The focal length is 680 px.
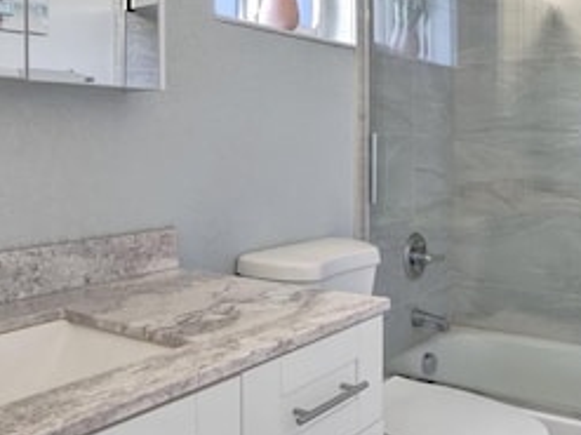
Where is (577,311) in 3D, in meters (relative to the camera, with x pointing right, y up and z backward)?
(0.93, -0.30, -2.20)

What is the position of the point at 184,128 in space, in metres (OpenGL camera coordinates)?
(-0.25, 0.22, -1.64)

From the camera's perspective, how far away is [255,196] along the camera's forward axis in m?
1.85

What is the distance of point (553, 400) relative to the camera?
85.6 inches

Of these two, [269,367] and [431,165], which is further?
[431,165]

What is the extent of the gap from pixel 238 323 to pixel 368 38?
1445mm

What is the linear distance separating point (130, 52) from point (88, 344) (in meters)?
0.62

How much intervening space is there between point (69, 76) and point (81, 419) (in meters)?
0.77

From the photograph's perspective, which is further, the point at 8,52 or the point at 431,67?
the point at 431,67

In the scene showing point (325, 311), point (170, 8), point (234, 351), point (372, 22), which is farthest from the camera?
point (372, 22)

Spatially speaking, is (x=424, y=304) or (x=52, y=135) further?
(x=424, y=304)

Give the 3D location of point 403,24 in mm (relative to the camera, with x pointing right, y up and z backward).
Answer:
(402, 687, -2329)

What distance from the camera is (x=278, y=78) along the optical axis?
6.28 feet

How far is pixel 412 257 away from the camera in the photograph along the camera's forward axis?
96.2 inches

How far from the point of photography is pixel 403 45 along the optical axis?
7.68 feet

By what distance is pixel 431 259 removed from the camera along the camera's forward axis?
2483 millimetres

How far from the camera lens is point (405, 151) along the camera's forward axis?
2.40 metres

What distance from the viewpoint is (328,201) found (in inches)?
84.6

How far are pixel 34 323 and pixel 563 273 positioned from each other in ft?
5.58

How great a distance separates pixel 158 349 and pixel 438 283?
5.26 feet

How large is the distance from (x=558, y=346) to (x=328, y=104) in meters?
1.09

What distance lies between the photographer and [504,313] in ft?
7.81

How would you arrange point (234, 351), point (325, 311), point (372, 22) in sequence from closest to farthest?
1. point (234, 351)
2. point (325, 311)
3. point (372, 22)
